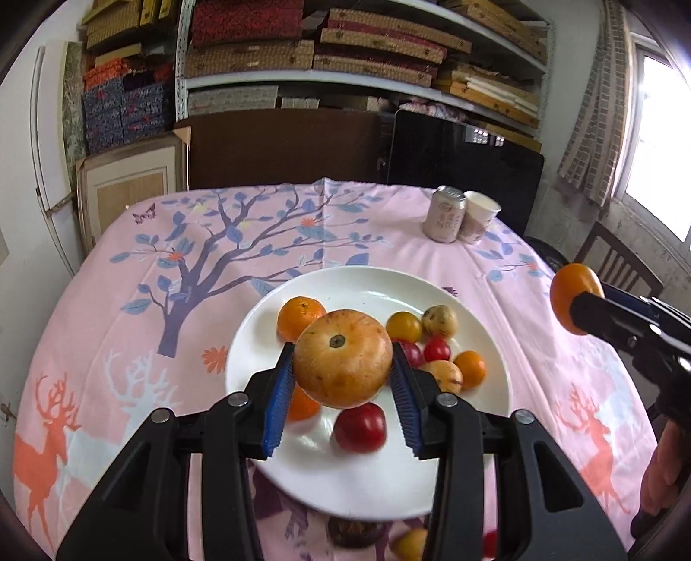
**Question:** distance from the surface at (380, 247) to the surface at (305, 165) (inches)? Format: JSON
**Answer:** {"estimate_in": 31.8}

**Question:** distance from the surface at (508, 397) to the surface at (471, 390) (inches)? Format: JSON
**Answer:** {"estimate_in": 1.6}

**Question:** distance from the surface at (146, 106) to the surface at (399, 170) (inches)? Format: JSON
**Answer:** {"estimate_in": 48.2}

